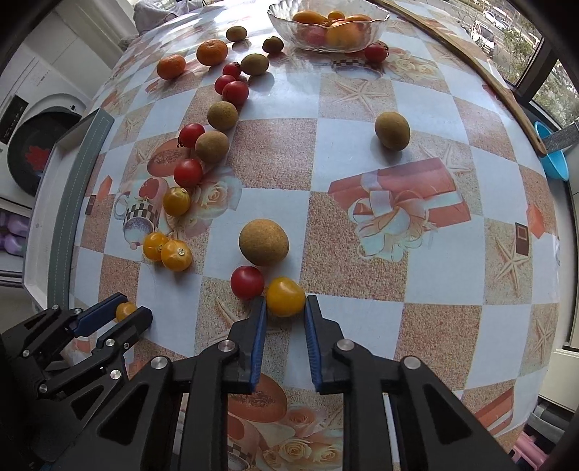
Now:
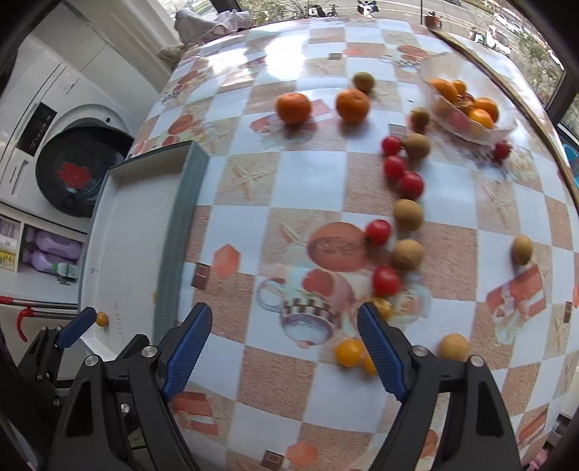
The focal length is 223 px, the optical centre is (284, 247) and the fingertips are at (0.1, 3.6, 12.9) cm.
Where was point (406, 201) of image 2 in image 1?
[216, 102]
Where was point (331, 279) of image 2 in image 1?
[157, 183]
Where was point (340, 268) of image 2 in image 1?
[165, 174]
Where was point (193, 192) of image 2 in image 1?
[96, 146]
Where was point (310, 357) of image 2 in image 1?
[137, 258]
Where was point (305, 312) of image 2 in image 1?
[137, 215]
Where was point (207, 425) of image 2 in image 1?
[86, 343]
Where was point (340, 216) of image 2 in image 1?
[175, 134]
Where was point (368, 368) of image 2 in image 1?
[165, 260]
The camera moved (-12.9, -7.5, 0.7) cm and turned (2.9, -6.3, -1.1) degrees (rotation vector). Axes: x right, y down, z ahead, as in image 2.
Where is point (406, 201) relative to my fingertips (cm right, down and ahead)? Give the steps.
Match in image 1: (216, 102)
Lens distortion: too large to triangulate
Depth ≈ 15.1 cm
Right of the camera ≈ 9.4 cm
Down from the camera ≈ -3.6 cm
Offset = (right, down, depth) − fingertips = (9.4, -3.6, 15.1) − (0.1, 3.6, 12.9) = (9.3, -7.2, 2.2) cm
Between the fingers? no
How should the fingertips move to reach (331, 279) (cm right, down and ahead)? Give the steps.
Match in image 1: (157, 183)
Lens distortion: too large to triangulate
Depth ≈ 17.5 cm
Right of the camera = (x − centre x) × depth / focal length = (331 − 284) × 17.5 / 223 = 3.7 cm
Down from the camera = (y − centre y) × depth / focal length = (279 − 247) × 17.5 / 223 = 2.5 cm
Offset = (right, down, depth) − fingertips = (3.7, 2.5, 17.5) − (0.1, 3.6, 12.9) = (3.6, -1.1, 4.6) cm
Between the fingers? no
